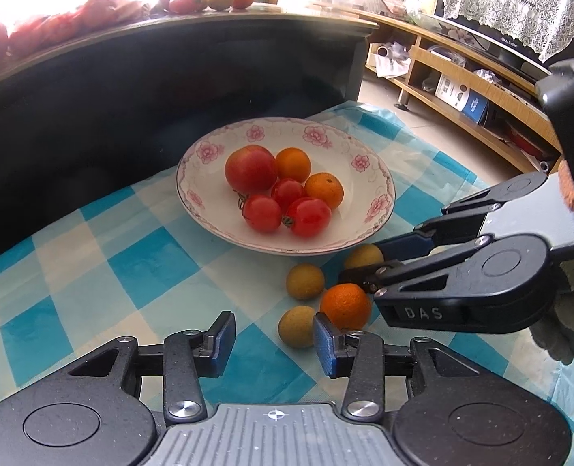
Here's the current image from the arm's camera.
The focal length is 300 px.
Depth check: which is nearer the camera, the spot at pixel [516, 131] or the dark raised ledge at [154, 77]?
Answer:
dark raised ledge at [154, 77]
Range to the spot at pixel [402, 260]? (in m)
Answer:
0.207
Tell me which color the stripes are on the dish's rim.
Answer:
The dish's rim has no stripes; it is decorated with pink flowers.
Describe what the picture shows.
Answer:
Black gripper jaws face a blue and white checked cloth with a flowered dish of red and orange round produce, more pieces lying beside it, and another black gripper reaching in from the right.
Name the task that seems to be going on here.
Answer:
moving small round produce to or from a dish
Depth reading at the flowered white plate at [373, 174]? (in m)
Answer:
0.267
